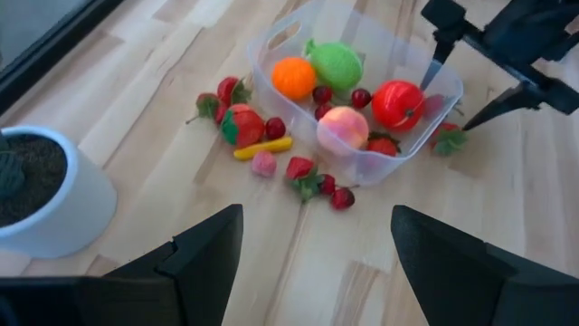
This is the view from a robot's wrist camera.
From the camera's view, which way would the red fruit @ x=342, y=200 have to be slid to move it toward the gripper, right or left?
=> Left.
Is the red fruit @ x=342, y=200 inside a full-height crop that spans from the image's right edge to the gripper?
=> Yes.
For a loop over y counting up from 0 in top-left-origin pixel coordinates, which is reached first, the red fruit @ x=342, y=200 or the big strawberry @ x=242, y=123?
=> The big strawberry.
Which is nearer to bumping into the bottom border of the picture: the red fruit @ x=342, y=200 or the cherry @ x=322, y=91?
=> The red fruit.
